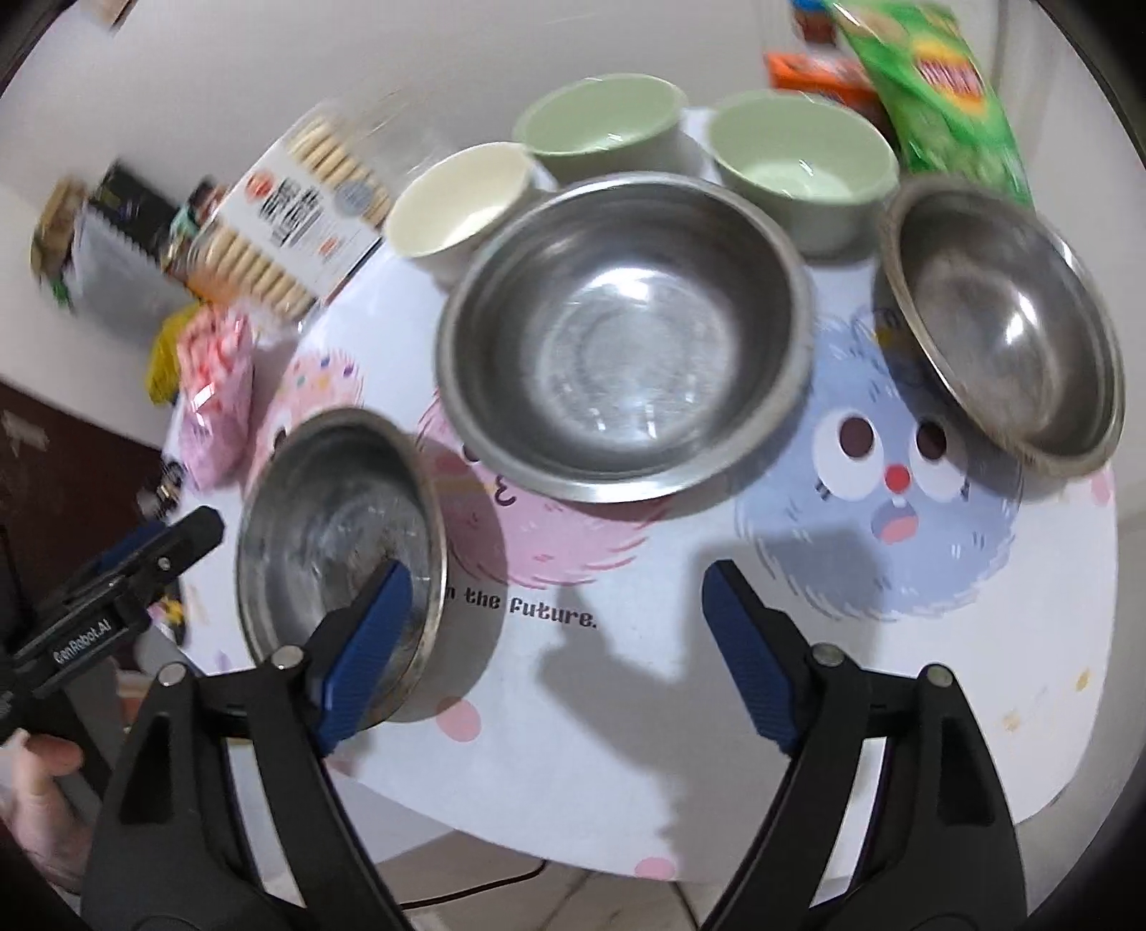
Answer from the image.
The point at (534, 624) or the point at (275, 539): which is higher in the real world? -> the point at (275, 539)
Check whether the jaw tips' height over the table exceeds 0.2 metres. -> no
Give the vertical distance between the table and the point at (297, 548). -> approximately 0.016 metres
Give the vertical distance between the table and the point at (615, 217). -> approximately 0.035 metres
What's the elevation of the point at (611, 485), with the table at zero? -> approximately 0.052 metres
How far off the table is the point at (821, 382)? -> approximately 0.000 metres
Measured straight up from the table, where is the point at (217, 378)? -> approximately 0.064 metres
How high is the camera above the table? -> approximately 0.207 metres
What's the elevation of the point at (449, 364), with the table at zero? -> approximately 0.050 metres
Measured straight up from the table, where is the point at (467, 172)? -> approximately 0.044 metres
